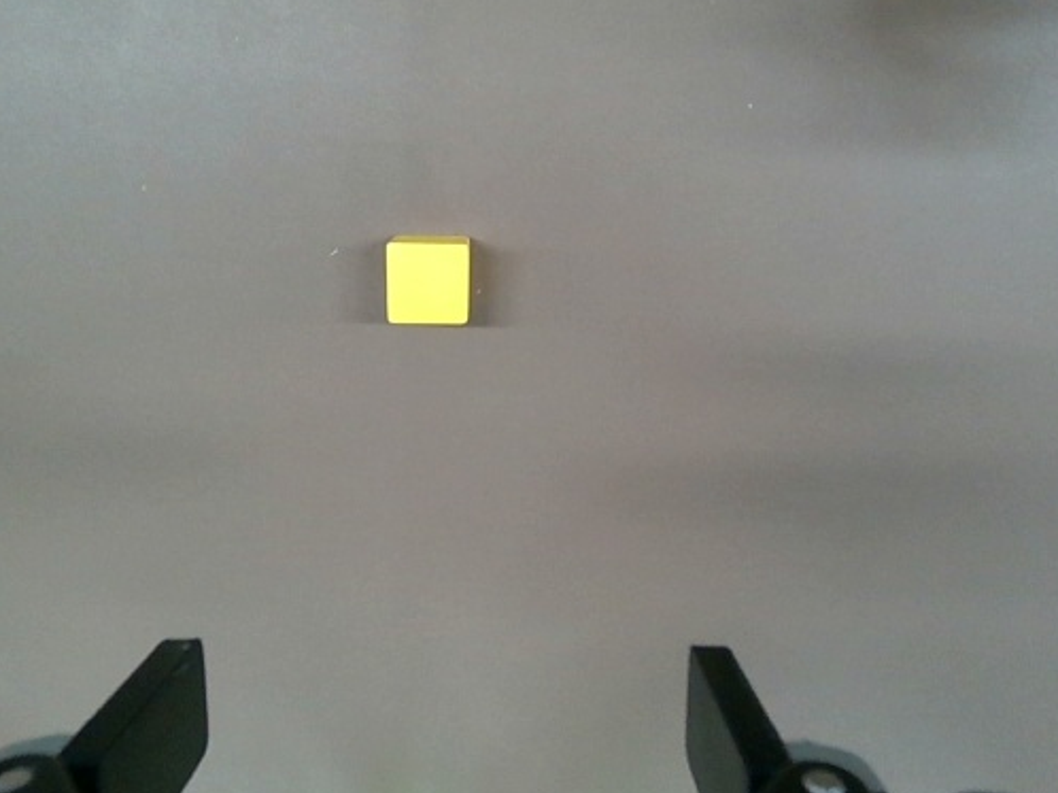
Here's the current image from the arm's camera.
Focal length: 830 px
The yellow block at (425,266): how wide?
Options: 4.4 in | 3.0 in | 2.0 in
2.0 in
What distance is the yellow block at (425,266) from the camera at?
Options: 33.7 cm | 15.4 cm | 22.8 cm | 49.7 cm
49.7 cm
